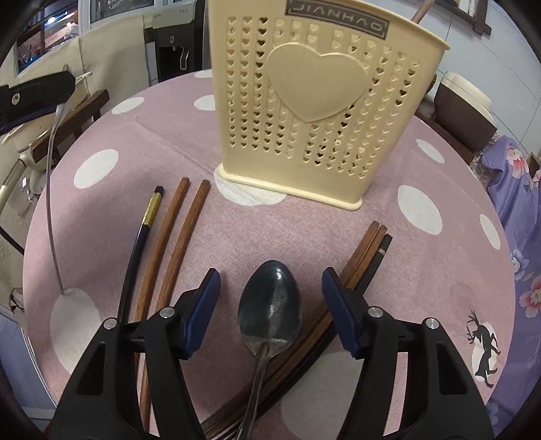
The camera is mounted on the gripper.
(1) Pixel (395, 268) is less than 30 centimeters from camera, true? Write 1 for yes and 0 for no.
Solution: 1
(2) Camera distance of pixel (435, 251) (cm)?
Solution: 15.6
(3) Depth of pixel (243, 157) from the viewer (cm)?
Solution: 15.9
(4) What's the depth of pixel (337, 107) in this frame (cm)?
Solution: 10.6
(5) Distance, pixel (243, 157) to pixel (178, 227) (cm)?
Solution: 7.4
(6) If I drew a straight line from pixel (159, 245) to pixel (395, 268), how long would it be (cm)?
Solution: 18.1
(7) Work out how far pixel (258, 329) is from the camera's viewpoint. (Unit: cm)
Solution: 10.0
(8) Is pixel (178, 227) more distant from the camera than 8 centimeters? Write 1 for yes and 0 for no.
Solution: 1
